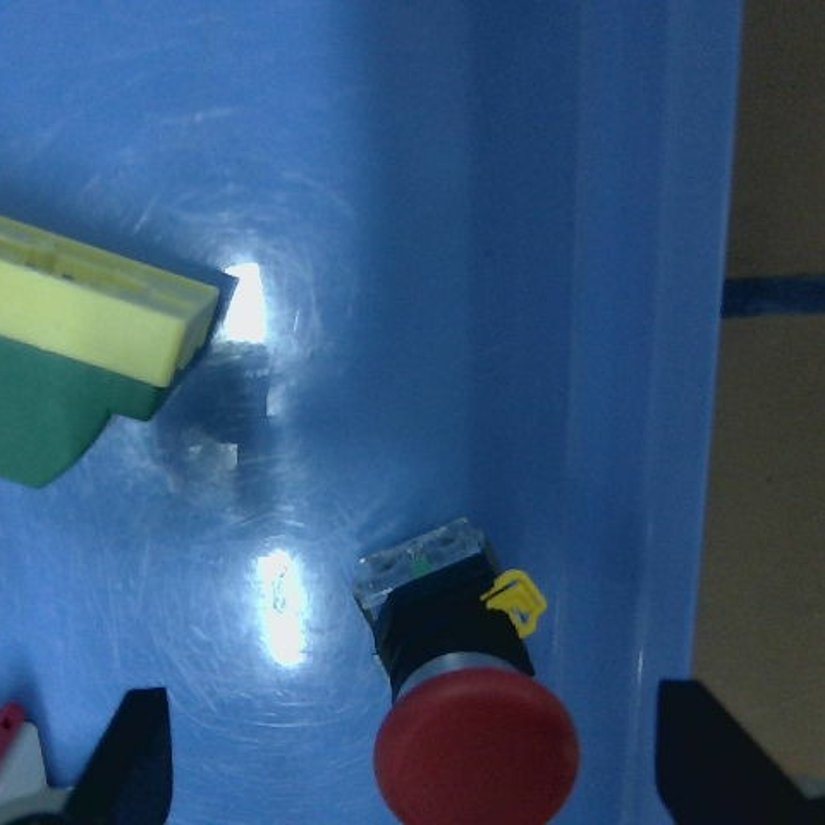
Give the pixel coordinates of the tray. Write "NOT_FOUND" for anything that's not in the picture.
(478, 207)

